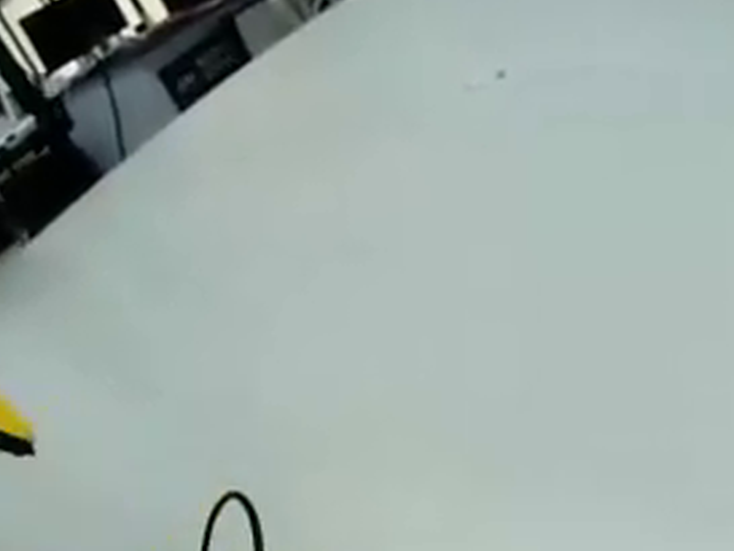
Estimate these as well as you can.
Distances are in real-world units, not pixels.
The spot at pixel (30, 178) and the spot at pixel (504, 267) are 257.5 cm apart.
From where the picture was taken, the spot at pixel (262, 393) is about 24.8 cm away.
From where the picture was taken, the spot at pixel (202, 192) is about 47.0 cm away.
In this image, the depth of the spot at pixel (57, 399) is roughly 29.9 cm.
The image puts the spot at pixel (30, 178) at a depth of 224.1 cm.
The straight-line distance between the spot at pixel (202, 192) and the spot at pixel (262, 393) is 27.1 cm.
